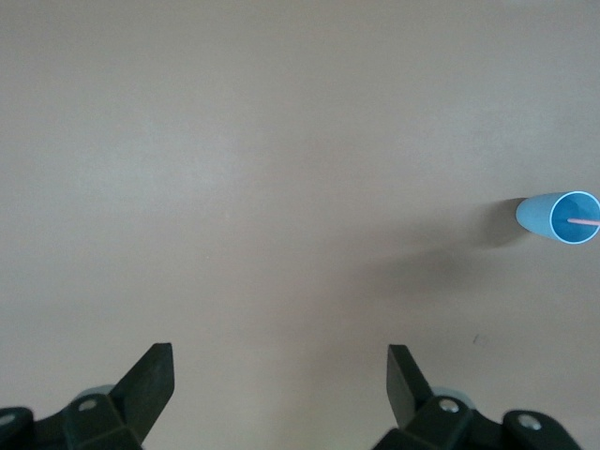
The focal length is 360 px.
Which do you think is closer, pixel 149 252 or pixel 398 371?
pixel 398 371

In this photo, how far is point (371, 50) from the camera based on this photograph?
1.944ft

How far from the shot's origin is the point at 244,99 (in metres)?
0.596

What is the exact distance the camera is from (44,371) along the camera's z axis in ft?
2.088

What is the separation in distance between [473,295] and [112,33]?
0.751 metres

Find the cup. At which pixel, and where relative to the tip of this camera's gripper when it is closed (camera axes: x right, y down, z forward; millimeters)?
[559,216], offset (431, -83, 426)

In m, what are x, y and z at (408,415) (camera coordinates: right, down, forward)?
(0.035, 0.062, 0.119)

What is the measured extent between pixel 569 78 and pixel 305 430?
2.512ft

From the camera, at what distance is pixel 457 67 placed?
0.599 m

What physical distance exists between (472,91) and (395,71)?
134mm

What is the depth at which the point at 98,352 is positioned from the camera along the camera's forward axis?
63.5cm

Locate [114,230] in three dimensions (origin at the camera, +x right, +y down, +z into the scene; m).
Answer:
(-0.319, 0.002, 0.613)

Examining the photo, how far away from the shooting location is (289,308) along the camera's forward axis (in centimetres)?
63.5

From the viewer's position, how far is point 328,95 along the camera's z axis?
59.8 centimetres

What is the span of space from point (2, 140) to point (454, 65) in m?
0.756

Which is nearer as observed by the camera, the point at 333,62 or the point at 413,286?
the point at 333,62

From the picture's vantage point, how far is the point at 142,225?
61.4 centimetres
